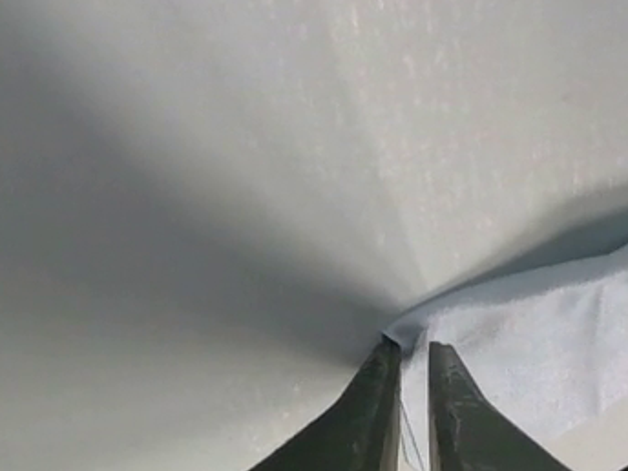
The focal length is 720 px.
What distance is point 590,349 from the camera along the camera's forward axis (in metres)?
0.176

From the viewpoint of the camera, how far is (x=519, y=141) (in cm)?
13.3

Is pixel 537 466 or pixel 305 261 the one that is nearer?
pixel 537 466

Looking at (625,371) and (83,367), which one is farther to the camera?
(625,371)

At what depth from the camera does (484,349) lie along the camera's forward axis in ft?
0.527

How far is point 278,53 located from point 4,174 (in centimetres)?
4.2

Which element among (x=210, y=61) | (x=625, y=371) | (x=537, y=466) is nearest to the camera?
(x=537, y=466)

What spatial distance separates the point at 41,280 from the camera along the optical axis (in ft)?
0.379

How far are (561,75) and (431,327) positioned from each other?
0.057 meters

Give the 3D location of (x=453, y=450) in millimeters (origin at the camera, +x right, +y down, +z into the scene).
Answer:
(17, 27, 86)

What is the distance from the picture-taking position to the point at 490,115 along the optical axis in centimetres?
12.8

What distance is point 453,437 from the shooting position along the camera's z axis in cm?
9.0

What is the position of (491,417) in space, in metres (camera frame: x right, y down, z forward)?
(0.025, 0.026, 0.098)

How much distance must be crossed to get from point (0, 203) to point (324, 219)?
0.050 metres

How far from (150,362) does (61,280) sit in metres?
0.024

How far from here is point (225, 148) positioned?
4.48 inches

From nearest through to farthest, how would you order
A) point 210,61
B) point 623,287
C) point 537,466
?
point 537,466, point 210,61, point 623,287

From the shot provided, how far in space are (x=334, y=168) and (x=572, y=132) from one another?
5.0 centimetres

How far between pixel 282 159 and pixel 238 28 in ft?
0.074

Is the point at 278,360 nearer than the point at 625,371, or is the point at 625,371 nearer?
the point at 278,360

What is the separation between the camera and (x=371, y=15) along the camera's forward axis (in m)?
0.110

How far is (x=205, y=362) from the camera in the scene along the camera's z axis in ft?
0.444

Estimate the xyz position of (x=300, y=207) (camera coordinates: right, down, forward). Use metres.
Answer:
(-0.002, -0.005, 0.124)
